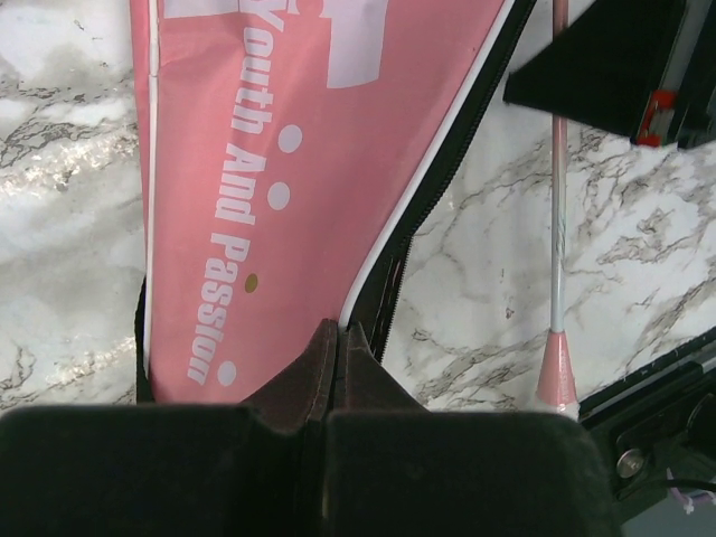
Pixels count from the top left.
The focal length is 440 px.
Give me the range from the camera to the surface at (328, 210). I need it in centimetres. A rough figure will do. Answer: Somewhere near 16 cm.
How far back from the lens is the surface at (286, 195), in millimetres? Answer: 176 mm.
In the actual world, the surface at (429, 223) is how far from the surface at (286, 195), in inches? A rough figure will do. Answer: approx 5 in
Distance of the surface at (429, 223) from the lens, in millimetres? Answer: 272 mm.
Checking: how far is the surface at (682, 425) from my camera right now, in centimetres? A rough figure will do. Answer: That's 39 cm.
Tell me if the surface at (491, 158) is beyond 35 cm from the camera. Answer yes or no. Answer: No
